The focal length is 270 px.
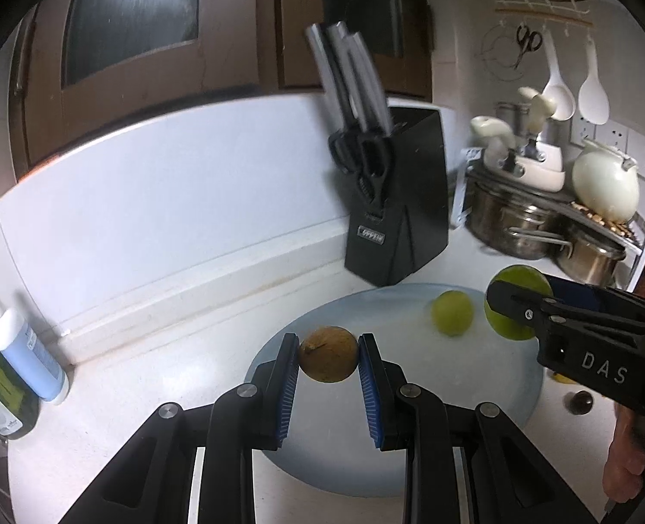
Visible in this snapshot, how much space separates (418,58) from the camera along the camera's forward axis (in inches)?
16.20

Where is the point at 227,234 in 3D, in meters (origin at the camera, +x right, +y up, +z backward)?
(-0.118, 0.035, -0.315)

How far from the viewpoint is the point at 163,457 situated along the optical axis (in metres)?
0.04

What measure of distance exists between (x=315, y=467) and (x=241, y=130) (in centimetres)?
33.3

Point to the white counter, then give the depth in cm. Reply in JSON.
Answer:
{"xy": [159, 369], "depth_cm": 24.3}

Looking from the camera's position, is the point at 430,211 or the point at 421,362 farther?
the point at 430,211

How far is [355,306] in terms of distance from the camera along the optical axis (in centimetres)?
29.7

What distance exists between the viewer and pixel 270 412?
0.218ft

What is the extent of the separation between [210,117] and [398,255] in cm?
27.8

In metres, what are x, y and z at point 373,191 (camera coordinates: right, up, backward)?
(0.059, 0.083, -0.301)

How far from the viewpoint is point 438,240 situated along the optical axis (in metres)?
0.39

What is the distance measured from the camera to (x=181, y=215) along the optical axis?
27.1cm

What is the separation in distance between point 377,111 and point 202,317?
12.50 inches

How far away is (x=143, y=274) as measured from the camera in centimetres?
27.0

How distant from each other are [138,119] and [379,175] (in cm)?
29.0

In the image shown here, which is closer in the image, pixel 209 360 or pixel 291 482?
pixel 291 482

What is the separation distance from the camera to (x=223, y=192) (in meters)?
0.29

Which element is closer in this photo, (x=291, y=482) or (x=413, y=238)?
(x=291, y=482)
